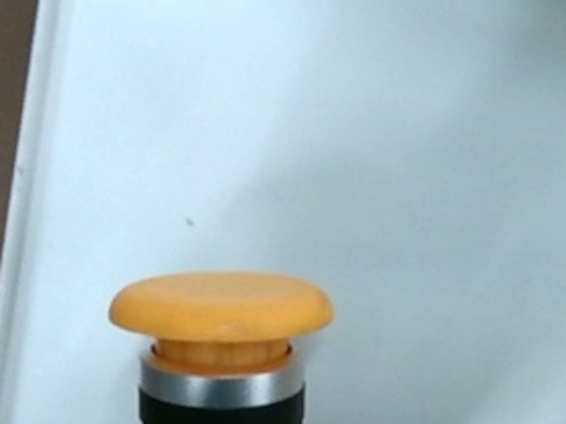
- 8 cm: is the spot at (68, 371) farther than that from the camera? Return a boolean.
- True
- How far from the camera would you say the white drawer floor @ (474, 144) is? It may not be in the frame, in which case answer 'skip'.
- 18.4 cm.
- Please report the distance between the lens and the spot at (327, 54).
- 17.9 cm.
